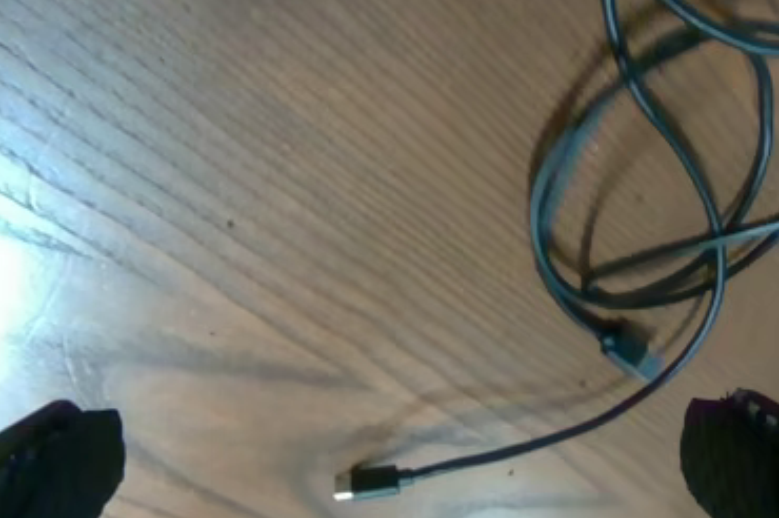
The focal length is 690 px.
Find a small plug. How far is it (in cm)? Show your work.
Pixel: (369, 481)
Edges: (334, 485), (410, 480)
Size in pixels = sqrt((410 - 334)^2 + (485 - 480)^2) = 76 px
Physical size: about 3.2 cm
Distance = focal length * physical size / size in pixels = 690 * 3.2 / 76 = 29.1 cm
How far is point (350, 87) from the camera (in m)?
0.211
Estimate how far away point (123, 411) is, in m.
0.236
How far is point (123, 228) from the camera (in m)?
0.207
